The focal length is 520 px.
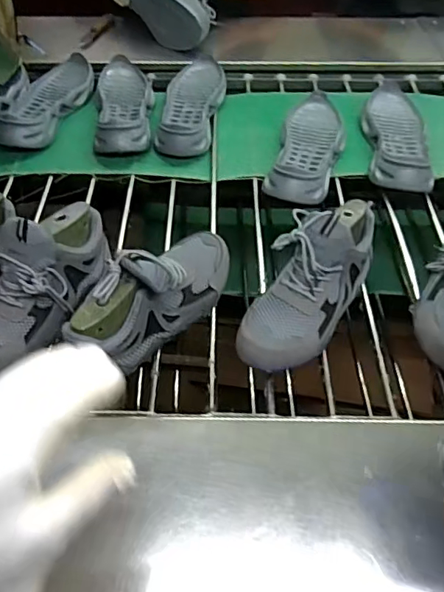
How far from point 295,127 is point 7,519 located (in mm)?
836

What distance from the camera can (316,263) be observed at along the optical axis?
628 millimetres

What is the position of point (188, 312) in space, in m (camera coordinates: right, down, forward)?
(-0.043, 0.020, 0.658)

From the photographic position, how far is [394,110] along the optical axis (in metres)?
0.965

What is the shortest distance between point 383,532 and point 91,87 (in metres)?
0.911

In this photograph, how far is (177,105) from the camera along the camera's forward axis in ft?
3.236

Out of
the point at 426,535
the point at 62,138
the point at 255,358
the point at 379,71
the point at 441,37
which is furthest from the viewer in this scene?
the point at 441,37

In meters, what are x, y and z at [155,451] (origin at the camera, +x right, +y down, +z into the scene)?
(-0.069, 0.160, 0.541)

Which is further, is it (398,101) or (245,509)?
(398,101)

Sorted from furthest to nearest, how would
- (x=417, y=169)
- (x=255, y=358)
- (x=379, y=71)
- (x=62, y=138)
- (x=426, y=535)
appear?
(x=379, y=71), (x=62, y=138), (x=417, y=169), (x=255, y=358), (x=426, y=535)

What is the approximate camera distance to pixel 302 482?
525 mm

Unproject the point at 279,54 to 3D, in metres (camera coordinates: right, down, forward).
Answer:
(0.156, -0.664, 1.423)

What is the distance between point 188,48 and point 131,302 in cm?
70.9

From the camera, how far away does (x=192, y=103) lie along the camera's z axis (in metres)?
0.997

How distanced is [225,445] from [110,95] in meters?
0.753

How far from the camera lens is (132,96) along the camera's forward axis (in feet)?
3.340

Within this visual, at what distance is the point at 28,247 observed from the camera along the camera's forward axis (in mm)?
600

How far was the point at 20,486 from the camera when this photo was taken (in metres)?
0.309

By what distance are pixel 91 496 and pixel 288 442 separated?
26.0cm

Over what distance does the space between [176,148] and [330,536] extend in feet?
2.129

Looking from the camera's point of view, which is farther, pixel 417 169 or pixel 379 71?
pixel 379 71

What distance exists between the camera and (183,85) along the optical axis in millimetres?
1018

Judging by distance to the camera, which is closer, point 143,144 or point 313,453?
point 313,453
